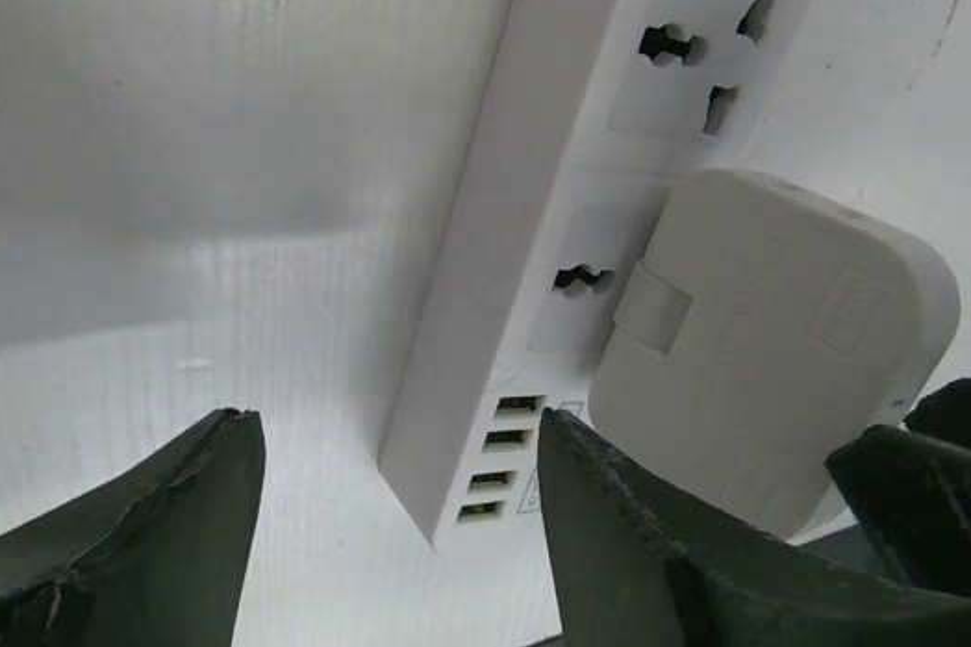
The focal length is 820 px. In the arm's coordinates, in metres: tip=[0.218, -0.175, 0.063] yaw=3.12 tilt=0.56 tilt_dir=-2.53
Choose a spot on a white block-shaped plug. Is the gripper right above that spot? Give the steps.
White block-shaped plug: at (775, 340)
Where the gripper would land: (302, 302)
Gap right in the image ≈ 0.064 m
Gap up in the image ≈ 0.013 m (measured in the arm's xy plane; from this camera angle, the point appears below the landing spot)
Image right, in the arm's axes = (cos(yaw), sin(yaw)) = (cos(3.12), sin(3.12)) = (-1.000, 0.022)
Image up, in the arm's axes = (-sin(yaw), cos(yaw)) = (-0.022, -1.000)
Move = gap right × image right + gap up × image up = 0.064 × (-1.000, 0.022) + 0.013 × (-0.022, -1.000) = (-0.064, -0.012) m
New position = tip + move = (0.218, -0.175) + (-0.064, -0.012) = (0.154, -0.187) m
Distance to move = √((-0.064)² + (-0.012)²) = 0.065 m
Lined up (within 0.02 m)? 0.065 ≥ 0.02, so no
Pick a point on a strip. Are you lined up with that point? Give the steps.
Strip: at (543, 228)
Where the gripper would land: (302, 302)
Gap right in the image ≈ 0.042 m
Gap up in the image ≈ 0.023 m
Image right, in the arm's axes = (cos(yaw), sin(yaw)) = (cos(3.12), sin(3.12)) = (-1.000, 0.022)
Image up, in the arm's axes = (-sin(yaw), cos(yaw)) = (-0.022, -1.000)
Move = gap right × image right + gap up × image up = 0.042 × (-1.000, 0.022) + 0.023 × (-0.022, -1.000) = (-0.043, -0.022) m
New position = tip + move = (0.218, -0.175) + (-0.043, -0.022) = (0.175, -0.197) m
Distance to move = √((-0.043)² + (-0.022)²) = 0.048 m
Lined up (within 0.02 m)? 0.048 ≥ 0.02, so no
